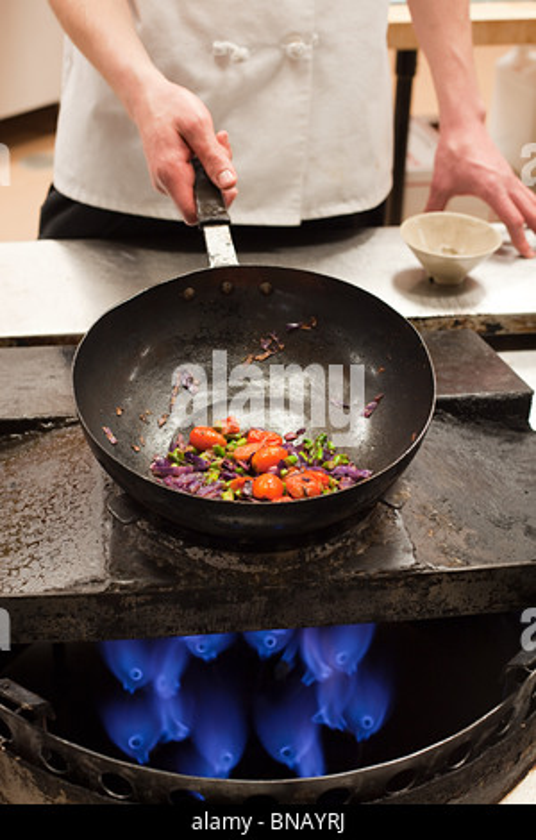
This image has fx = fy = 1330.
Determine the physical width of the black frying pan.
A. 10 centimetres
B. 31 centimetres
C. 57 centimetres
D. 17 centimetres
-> B. 31 centimetres
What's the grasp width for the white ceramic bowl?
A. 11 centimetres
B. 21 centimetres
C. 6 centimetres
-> A. 11 centimetres
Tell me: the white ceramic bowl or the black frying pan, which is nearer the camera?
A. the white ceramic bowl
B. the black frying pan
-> B. the black frying pan
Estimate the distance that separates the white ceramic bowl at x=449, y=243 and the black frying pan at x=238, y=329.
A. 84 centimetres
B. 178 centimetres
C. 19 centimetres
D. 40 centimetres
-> D. 40 centimetres
